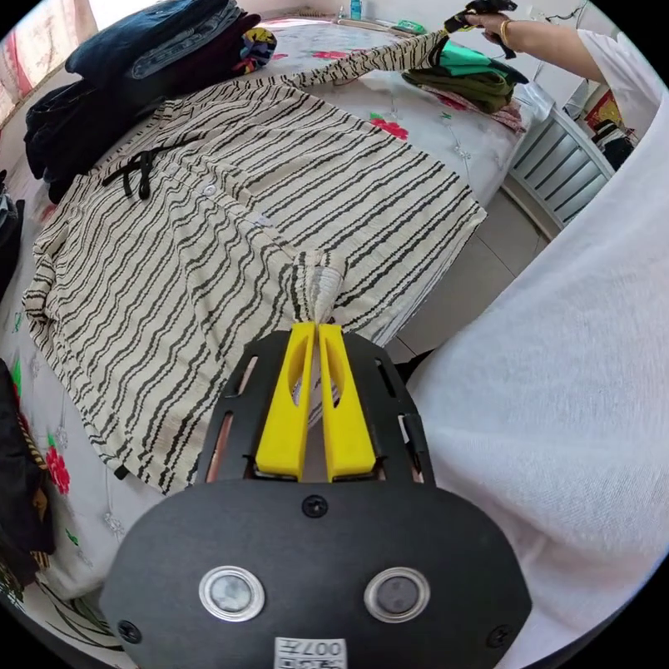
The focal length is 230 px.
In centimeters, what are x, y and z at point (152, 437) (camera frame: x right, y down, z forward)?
(-19.0, 11.2, 18.7)

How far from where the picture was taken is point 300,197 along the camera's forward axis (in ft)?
0.845

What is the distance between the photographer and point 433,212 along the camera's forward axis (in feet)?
0.904

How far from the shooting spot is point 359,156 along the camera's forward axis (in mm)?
282

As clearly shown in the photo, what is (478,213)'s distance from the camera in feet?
0.976

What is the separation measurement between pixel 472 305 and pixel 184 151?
139.9 cm

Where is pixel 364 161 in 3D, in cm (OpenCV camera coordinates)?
(4.6, -24.7, 28.1)

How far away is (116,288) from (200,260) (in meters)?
0.129

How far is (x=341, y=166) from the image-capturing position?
0.902 feet

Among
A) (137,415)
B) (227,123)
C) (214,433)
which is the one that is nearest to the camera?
(214,433)

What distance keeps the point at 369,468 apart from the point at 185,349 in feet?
0.730

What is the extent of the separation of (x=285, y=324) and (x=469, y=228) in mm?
297

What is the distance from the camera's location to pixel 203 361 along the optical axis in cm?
20.9

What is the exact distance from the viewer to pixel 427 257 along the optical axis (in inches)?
10.57

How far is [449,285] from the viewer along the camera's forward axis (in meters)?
1.215

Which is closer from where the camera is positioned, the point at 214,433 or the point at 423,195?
the point at 214,433

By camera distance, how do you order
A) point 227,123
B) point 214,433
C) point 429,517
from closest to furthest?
point 429,517, point 214,433, point 227,123

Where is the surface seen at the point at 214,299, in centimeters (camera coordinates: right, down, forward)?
(-12.7, -3.6, 22.4)

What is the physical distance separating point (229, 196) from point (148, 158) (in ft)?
0.694

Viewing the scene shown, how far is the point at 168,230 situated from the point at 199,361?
0.180 meters

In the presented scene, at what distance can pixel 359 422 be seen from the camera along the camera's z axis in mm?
75

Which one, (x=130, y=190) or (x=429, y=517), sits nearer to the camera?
(x=429, y=517)
